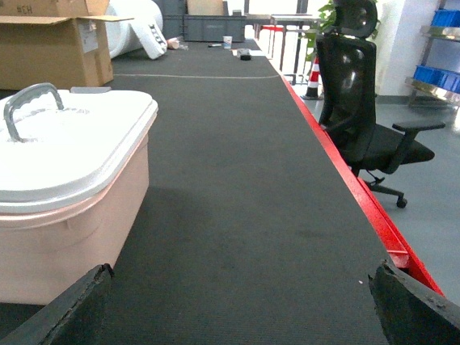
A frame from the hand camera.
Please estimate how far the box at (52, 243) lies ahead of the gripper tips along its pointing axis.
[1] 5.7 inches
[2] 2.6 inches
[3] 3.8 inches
[1]
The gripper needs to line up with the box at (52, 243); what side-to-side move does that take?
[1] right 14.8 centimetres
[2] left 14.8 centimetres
[2]
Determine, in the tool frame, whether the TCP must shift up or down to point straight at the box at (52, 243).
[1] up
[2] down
[2]
